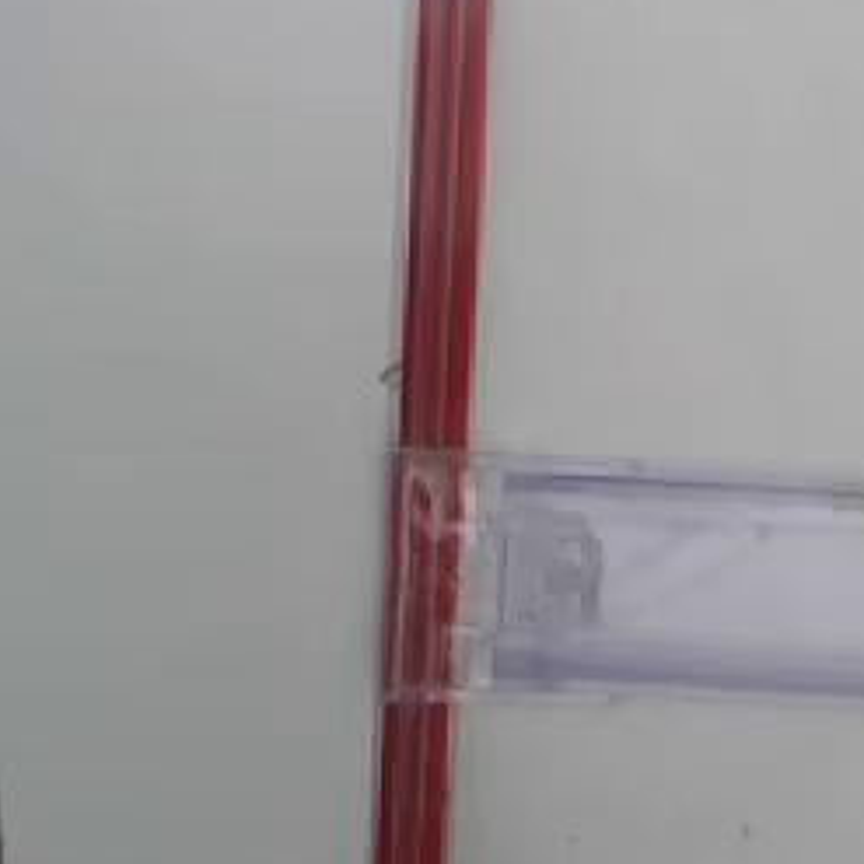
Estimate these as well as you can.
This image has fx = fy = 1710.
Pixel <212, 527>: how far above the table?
0.0 cm
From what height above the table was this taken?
25.0 cm
